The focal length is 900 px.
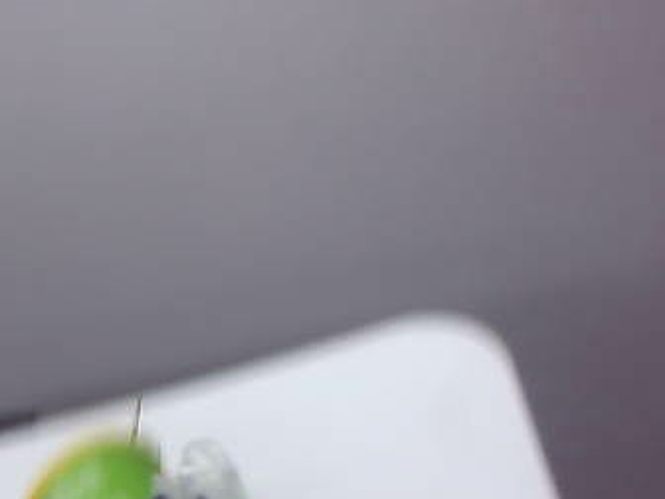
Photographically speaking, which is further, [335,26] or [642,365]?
[642,365]

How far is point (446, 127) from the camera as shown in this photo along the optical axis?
0.797 metres

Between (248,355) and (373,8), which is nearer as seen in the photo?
(373,8)

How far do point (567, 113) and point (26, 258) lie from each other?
51.9cm

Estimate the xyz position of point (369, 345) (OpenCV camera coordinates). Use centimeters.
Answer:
(2.1, 5.5, 52.7)

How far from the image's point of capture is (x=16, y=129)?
779 mm

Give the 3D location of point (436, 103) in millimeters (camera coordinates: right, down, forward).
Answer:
(90, -126, 784)

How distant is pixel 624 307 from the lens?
91.6cm

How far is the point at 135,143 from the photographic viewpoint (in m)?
0.792

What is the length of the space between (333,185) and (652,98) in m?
0.281

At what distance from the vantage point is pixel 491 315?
3.004 feet

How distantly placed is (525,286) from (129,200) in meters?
0.388

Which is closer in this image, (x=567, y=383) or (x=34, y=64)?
(x=34, y=64)

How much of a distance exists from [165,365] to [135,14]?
0.383m

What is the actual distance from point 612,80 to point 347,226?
264mm

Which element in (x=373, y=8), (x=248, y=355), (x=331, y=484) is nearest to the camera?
(x=331, y=484)

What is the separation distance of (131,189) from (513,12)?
1.214ft

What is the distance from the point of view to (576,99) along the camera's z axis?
78.7 centimetres

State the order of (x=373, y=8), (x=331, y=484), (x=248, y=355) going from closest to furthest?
1. (x=331, y=484)
2. (x=373, y=8)
3. (x=248, y=355)

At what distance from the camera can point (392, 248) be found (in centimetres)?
86.8

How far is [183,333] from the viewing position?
918 mm

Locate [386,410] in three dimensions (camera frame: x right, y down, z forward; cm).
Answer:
(2.8, 8.3, 48.2)

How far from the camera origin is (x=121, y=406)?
0.970 metres
